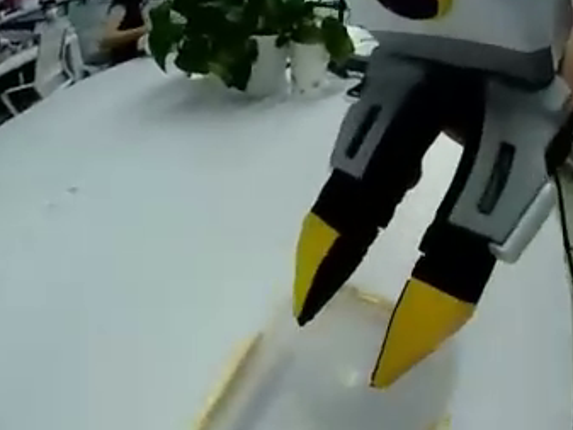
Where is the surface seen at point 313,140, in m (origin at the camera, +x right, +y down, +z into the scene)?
(0.038, -0.112, 0.528)

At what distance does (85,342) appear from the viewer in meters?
0.25

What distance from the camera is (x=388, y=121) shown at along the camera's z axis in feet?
0.48

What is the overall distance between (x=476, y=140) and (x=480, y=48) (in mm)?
40

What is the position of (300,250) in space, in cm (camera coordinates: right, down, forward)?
(0.6, 1.6, 16.2)

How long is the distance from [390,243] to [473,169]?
0.25m

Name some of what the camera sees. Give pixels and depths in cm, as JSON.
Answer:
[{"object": "potted plant", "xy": [235, 17], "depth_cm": 50.8}, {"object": "white table", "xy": [45, 315], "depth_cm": 27.4}]

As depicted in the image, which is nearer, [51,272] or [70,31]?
[51,272]

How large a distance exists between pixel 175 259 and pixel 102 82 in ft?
2.66

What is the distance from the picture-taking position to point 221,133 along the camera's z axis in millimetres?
544

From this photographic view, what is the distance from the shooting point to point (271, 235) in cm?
35.9

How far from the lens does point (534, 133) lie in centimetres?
9.9

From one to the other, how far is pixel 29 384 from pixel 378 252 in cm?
34.5

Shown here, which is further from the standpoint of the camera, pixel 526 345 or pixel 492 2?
pixel 526 345

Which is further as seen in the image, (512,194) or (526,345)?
(526,345)

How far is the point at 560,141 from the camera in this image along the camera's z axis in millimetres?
100

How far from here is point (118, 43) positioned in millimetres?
1337

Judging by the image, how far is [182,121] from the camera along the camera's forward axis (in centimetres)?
58.9
